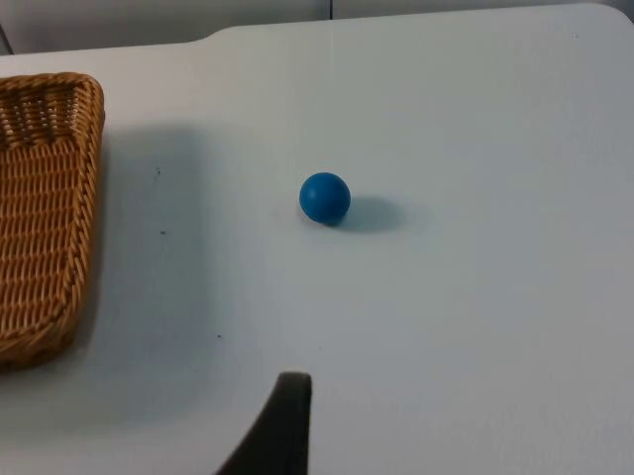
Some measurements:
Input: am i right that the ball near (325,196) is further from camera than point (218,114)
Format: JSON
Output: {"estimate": false}
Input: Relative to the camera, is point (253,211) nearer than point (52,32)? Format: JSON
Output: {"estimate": true}
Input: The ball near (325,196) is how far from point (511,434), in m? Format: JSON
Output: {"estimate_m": 0.23}
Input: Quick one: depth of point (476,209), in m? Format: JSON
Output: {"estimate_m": 0.53}
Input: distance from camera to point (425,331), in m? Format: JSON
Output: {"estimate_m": 0.45}
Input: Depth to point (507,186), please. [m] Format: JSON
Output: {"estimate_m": 0.55}
